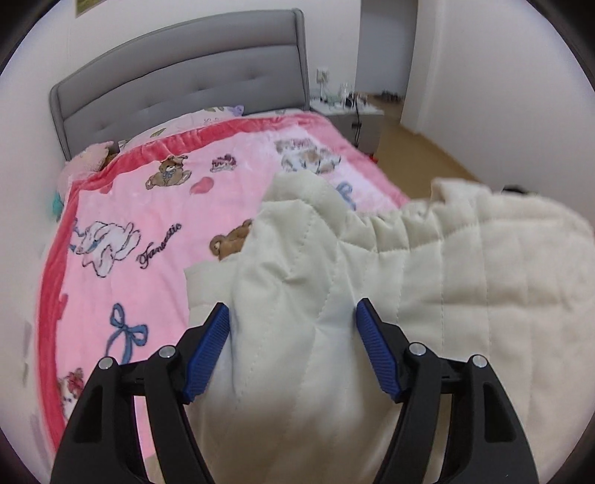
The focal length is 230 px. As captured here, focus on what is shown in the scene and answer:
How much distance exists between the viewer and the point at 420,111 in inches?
69.74

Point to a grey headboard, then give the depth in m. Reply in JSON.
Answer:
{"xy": [179, 82], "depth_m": 0.844}

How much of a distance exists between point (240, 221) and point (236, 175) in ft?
0.653

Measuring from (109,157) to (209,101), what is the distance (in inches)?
23.65

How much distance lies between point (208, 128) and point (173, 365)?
1008 mm

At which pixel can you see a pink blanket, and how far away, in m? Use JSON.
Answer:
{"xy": [149, 209], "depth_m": 0.573}

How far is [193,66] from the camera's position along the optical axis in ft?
2.695

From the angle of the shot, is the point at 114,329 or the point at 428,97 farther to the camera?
the point at 428,97

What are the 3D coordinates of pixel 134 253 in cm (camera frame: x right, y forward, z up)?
(-40.2, 47.0, -0.8)

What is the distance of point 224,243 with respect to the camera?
48.5 cm

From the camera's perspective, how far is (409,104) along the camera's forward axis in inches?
73.19

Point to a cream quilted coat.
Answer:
(428, 283)

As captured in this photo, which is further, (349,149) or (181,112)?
(181,112)

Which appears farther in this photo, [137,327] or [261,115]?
[261,115]

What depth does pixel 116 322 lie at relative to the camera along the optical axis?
13.99 inches

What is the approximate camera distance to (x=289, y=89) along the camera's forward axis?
1.088 meters

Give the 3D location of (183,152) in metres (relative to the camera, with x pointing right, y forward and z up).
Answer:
(-0.433, 0.757, 0.382)

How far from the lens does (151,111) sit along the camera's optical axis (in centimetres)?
86.9

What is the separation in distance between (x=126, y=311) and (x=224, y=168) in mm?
499

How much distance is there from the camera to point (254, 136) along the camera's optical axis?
801 millimetres
